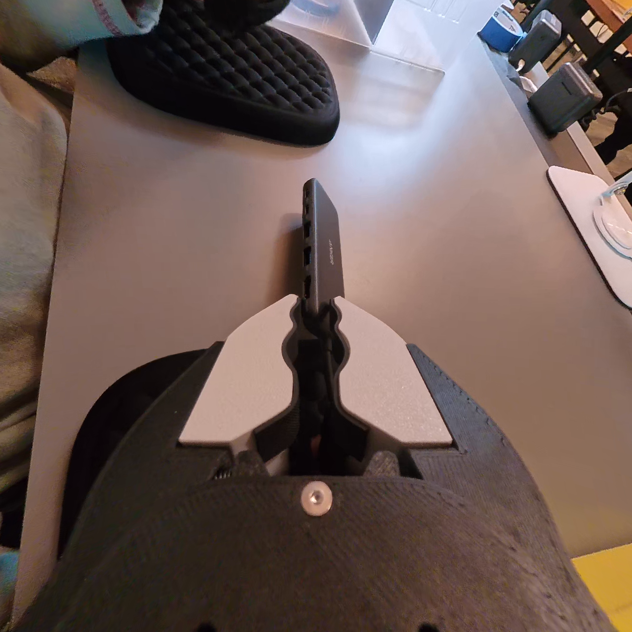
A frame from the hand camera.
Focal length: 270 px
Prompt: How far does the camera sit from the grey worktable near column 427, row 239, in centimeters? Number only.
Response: 25.1

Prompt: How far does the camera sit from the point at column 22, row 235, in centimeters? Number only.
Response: 12.9

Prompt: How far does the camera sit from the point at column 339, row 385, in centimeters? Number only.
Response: 7.9

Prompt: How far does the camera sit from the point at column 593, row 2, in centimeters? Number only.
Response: 121.0

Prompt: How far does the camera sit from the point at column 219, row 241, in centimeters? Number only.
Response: 18.1

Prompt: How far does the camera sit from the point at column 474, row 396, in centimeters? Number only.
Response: 20.7

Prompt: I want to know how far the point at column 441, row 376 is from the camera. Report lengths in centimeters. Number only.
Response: 8.2

